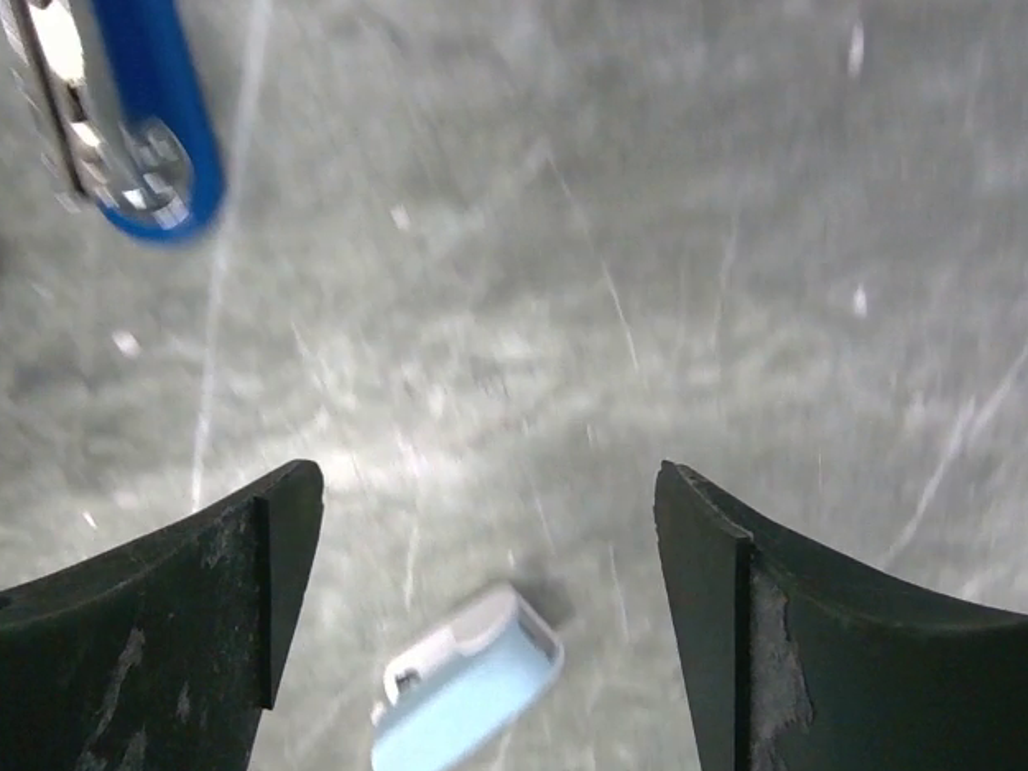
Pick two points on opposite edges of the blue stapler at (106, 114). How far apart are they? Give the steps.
Real size ~ 4.1 cm
Edge pixels: (44, 133), (199, 88)
Apparent size = sqrt((199 - 44)**2 + (133 - 88)**2) = 161 px
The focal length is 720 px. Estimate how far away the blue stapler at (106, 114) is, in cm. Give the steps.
Distance from the camera = focal length * real size / apparent size = 720 * 4.1 / 161 = 18.3 cm
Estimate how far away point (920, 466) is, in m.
0.221
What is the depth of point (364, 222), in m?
0.207
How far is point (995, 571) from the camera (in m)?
0.231
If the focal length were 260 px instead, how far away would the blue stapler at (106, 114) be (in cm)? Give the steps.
Distance from the camera = focal length * real size / apparent size = 260 * 4.1 / 161 = 6.6 cm
